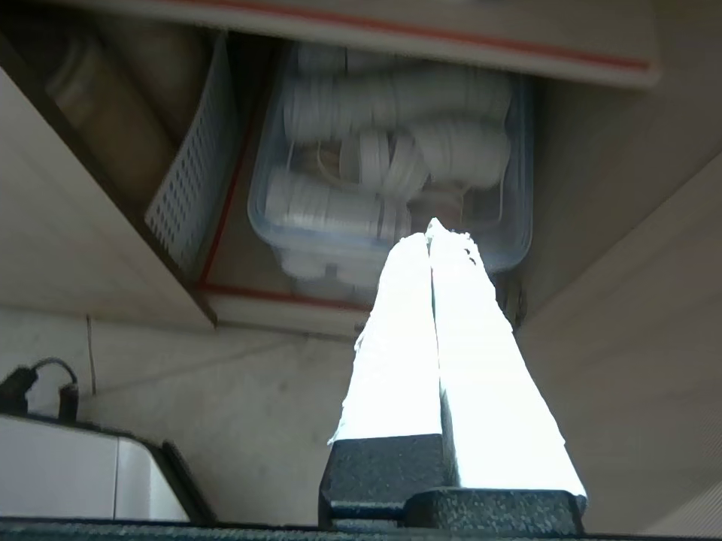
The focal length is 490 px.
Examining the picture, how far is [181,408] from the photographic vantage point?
71.8cm

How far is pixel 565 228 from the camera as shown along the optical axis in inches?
18.99

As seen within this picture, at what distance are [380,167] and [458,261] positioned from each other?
457 mm

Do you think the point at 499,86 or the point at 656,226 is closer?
the point at 656,226

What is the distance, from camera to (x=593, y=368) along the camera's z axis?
40.2cm

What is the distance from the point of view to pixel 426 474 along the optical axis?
0.205ft

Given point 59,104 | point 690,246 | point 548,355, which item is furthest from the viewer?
point 548,355

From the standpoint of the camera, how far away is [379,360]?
0.263ft

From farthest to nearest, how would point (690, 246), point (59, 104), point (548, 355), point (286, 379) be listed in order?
point (286, 379) → point (548, 355) → point (59, 104) → point (690, 246)

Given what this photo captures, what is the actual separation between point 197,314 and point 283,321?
0.385 feet

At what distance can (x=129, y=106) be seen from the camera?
1.659 ft

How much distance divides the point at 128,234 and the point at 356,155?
252 millimetres

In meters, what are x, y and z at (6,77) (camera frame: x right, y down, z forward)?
(-0.188, -0.103, 0.268)

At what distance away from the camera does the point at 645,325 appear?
331 millimetres

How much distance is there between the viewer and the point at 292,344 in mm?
759

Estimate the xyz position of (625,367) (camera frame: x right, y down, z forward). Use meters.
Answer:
(0.200, 0.073, 0.355)

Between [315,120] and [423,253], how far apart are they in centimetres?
52.1

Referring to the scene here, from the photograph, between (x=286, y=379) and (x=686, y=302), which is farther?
(x=286, y=379)

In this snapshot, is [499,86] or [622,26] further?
[499,86]

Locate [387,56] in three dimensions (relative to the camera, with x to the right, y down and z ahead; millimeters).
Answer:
(34, -269, 609)

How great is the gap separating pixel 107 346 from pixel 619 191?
71.9 cm

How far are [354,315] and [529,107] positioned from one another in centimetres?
34.5

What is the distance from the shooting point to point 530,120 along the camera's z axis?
0.572 meters
